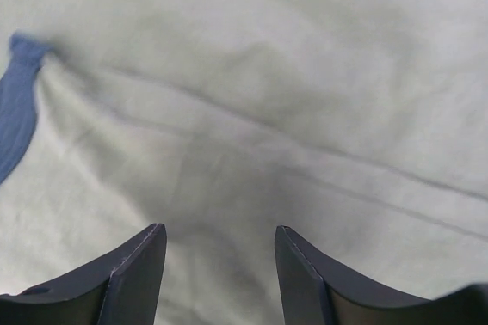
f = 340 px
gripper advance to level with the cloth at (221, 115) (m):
0.049
